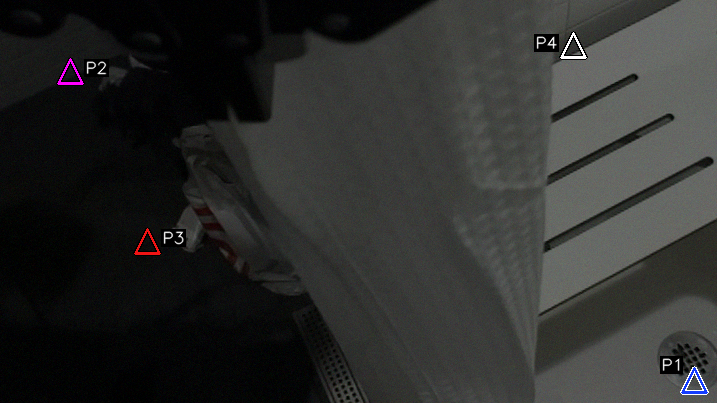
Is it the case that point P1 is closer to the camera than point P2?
yes

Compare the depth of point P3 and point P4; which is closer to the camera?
point P4

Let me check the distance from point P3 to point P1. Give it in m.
1.25 m

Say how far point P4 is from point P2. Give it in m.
1.48 m

